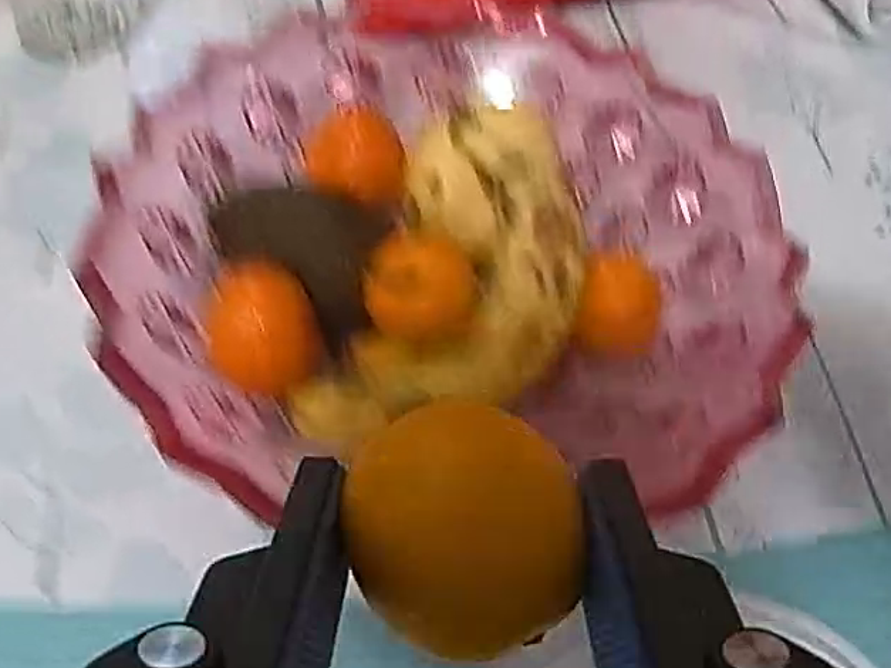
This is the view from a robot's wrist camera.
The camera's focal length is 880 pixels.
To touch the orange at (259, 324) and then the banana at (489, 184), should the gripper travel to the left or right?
right
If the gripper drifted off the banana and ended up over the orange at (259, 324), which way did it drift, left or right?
left
